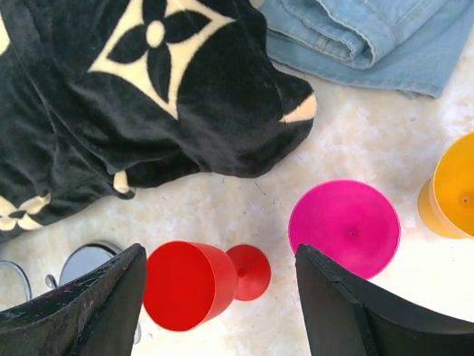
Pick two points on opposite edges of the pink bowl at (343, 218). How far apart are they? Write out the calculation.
Real span: about 8.1 cm
Edge pixels: (296, 205), (398, 243)
Span in the image = sqrt((398 - 296)^2 + (243 - 205)^2) = 109 px
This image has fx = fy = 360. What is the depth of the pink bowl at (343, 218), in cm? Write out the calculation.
Depth = focal length * real span / span in the image = 360 * 8.1 / 109 = 26.8 cm
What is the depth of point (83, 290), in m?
0.093
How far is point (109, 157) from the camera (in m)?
0.407
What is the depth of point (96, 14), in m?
0.352
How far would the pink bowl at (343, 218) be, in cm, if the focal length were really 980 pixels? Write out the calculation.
Depth = focal length * real span / span in the image = 980 * 8.1 / 109 = 72.8 cm
